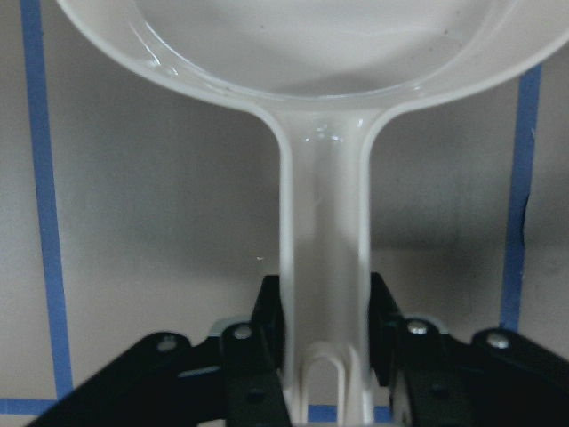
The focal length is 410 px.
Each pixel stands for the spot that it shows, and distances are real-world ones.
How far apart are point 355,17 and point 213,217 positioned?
0.114 metres

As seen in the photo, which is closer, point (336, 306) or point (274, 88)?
point (336, 306)

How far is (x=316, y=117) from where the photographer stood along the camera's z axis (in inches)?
5.75

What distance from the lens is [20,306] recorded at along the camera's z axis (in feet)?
0.699

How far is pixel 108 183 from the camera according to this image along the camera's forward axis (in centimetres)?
20.9

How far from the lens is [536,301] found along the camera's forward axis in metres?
0.207

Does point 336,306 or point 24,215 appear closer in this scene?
point 336,306

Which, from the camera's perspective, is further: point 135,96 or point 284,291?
point 135,96

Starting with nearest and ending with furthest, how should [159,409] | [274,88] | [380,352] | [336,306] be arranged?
[159,409] → [380,352] → [336,306] → [274,88]

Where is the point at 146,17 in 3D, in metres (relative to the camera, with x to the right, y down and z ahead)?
(-0.061, -0.084, 0.176)

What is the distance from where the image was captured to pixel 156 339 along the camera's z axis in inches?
4.14

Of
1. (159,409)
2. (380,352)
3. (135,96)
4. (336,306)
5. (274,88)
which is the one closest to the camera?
(159,409)

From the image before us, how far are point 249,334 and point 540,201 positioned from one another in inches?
6.73

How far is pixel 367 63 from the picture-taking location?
0.603 ft

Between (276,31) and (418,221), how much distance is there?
0.112 meters

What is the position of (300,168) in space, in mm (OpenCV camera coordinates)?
(4, -16, 146)

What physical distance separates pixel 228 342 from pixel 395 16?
0.506 feet

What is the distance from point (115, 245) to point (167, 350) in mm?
125

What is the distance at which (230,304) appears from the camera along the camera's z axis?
21.0 cm

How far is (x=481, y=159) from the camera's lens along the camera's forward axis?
0.204 metres

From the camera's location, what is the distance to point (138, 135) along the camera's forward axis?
208 mm

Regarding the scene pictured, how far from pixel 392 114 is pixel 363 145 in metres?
0.015

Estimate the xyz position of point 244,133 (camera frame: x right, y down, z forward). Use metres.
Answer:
(-0.022, -0.039, 0.206)
